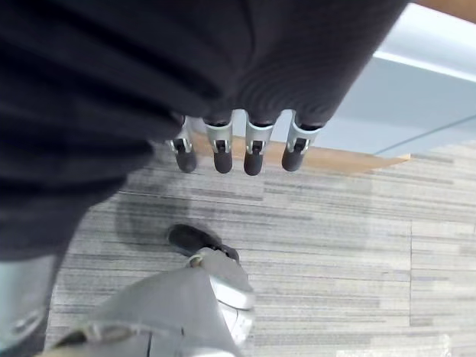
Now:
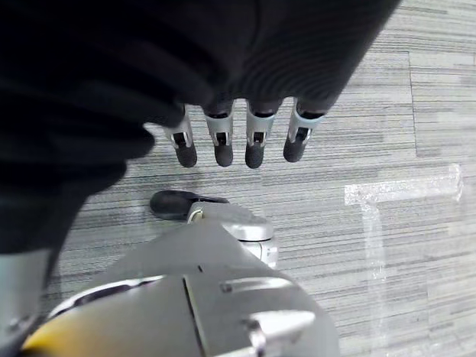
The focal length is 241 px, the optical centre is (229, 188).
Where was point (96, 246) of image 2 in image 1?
out of view
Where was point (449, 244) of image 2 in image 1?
out of view
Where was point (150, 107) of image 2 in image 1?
on the gripper
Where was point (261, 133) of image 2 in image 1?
moved
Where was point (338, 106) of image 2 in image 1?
[338, 267]
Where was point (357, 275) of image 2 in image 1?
out of view
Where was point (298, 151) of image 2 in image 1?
moved
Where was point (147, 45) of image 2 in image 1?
on the gripper
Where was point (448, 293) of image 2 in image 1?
out of view
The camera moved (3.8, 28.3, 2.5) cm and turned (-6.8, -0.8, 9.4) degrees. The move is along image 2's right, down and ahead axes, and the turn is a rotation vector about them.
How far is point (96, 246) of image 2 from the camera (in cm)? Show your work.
Match in image 1: out of view, so can't triangulate
Estimated depth ≈ 49.2 cm
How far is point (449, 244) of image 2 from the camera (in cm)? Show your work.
Match in image 1: out of view, so can't triangulate
Estimated depth ≈ 64.8 cm
